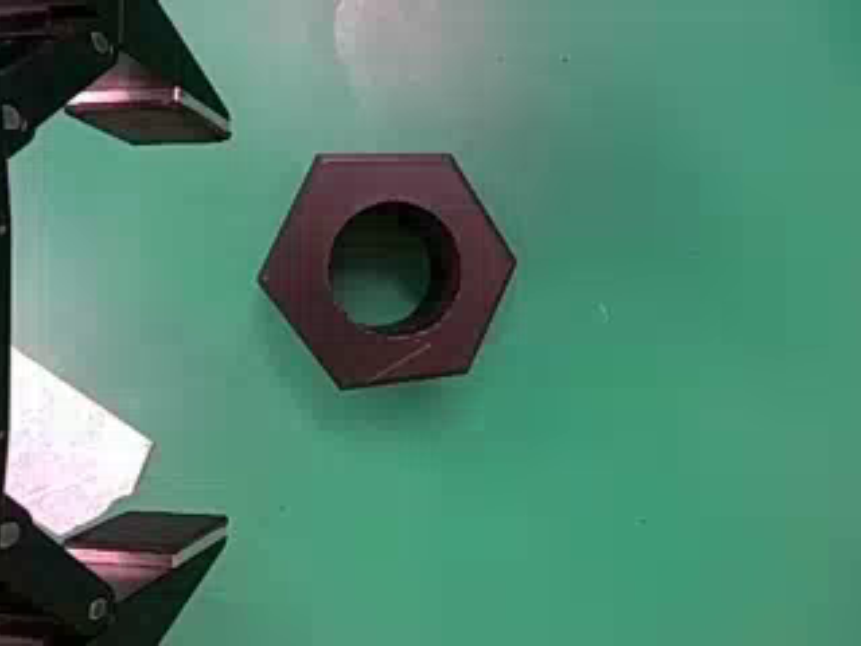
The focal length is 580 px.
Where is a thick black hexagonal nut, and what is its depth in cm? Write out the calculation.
Pixel: (421, 348)
Endpoints: (337, 383), (439, 154)
Size in pixels = sqrt((439 - 337)**2 + (383 - 154)**2) = 251 px
True size ~ 9.4 cm
Depth = focal length * true size / size in pixels = 580 * 9.4 / 251 = 21.7 cm
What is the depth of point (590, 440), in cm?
31.3
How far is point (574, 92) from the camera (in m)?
0.291
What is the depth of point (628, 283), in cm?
31.1
